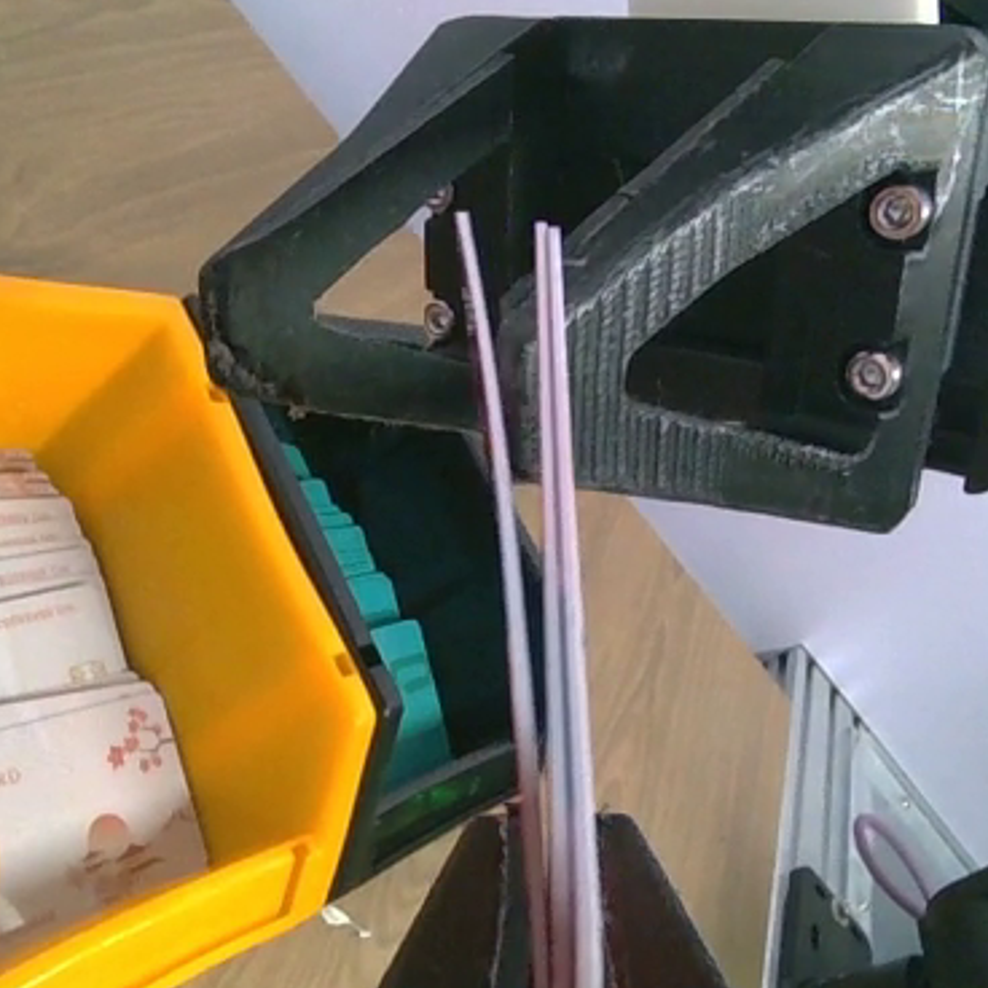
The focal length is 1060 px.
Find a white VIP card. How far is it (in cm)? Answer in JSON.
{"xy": [49, 640], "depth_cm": 29.7}
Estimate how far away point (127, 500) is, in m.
0.32
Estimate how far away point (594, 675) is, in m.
0.54
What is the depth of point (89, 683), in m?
0.30
